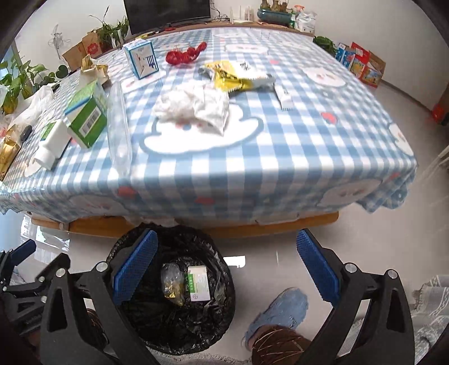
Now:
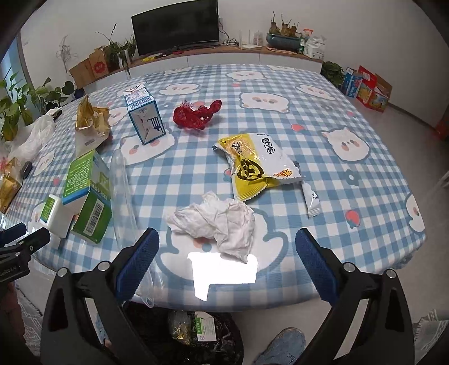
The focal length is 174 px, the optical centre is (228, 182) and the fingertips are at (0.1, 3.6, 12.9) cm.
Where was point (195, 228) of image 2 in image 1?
[176, 102]
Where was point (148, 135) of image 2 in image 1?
[144, 71]
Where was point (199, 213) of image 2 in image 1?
[180, 91]
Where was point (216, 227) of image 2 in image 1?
[194, 97]
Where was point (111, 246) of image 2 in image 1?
[102, 146]
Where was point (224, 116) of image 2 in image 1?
[210, 56]
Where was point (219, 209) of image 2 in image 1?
[197, 84]
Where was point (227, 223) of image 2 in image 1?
[204, 96]
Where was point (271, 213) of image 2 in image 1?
[246, 104]
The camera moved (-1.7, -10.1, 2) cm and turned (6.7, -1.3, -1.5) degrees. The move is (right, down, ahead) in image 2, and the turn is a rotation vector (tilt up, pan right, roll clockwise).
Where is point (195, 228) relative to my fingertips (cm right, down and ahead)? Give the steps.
In image 1: (176, 102)
Lens distortion: too large to triangulate
Depth by eye: about 14.2 cm
Right of the camera: about -2.9 cm
Down from the camera: about 3.8 cm
Offset = (right, down, depth) - fingertips = (-2.9, 3.8, 14.2) - (0.1, 3.6, 12.9) = (-3.0, 0.2, 1.3) cm
Between the fingers? maybe
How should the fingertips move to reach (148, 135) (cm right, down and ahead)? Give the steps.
In image 1: (144, 71)
Lens distortion: too large to triangulate
Depth by eye: about 23.8 cm
Right of the camera: about -12.3 cm
Down from the camera: about -7.3 cm
Offset = (right, down, depth) - fingertips = (-12.3, -7.3, 23.8) - (0.1, 3.6, 12.9) = (-12.4, -10.9, 10.9) cm
Between the fingers? no
